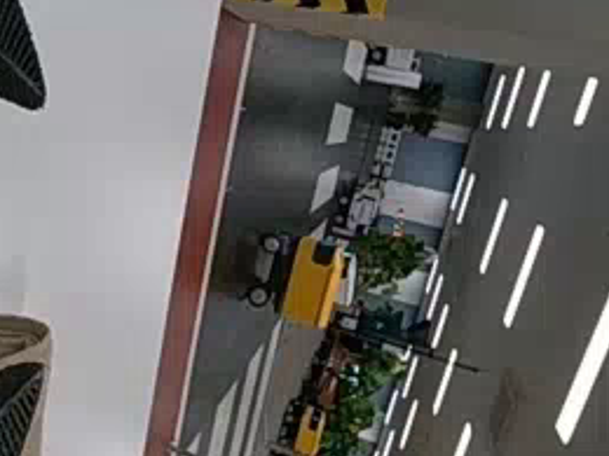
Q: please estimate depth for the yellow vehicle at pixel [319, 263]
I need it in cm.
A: About 434.0 cm
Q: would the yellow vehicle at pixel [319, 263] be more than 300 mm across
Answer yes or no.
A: Yes
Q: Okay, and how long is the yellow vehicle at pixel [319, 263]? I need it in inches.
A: About 28.1 in
